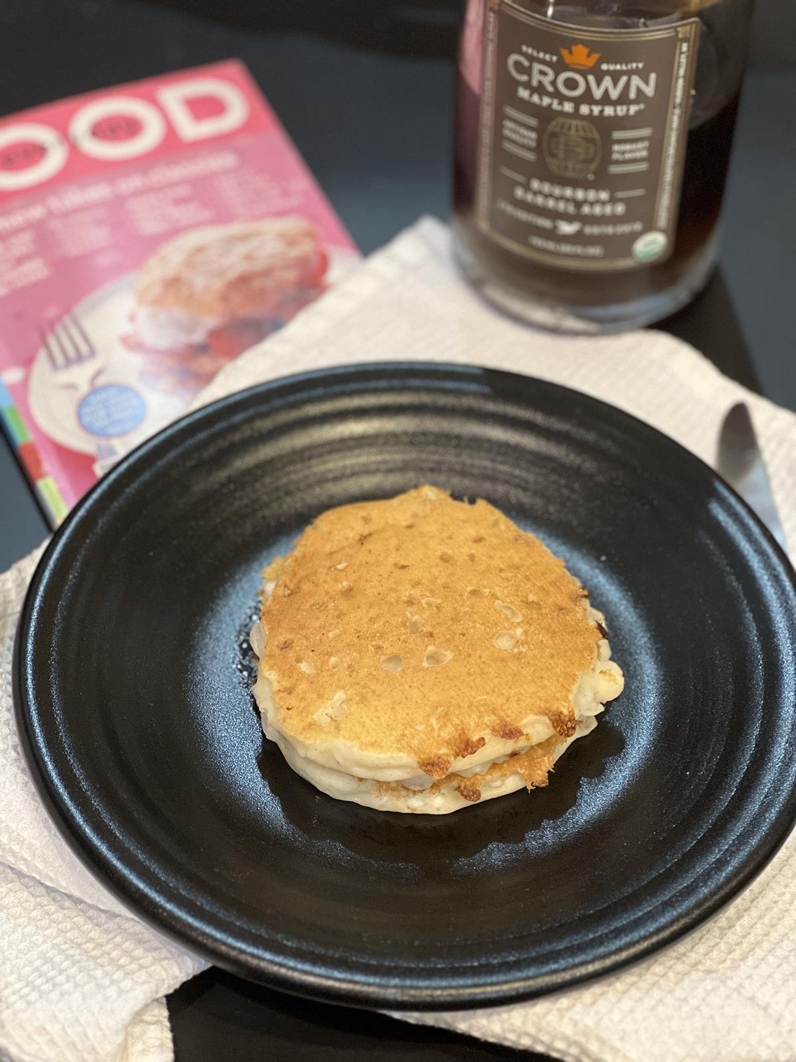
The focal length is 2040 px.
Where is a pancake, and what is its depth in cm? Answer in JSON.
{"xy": [424, 652], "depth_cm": 62.3}
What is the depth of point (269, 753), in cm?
63.8
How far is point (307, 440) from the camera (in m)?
0.72
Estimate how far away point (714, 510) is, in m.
0.69
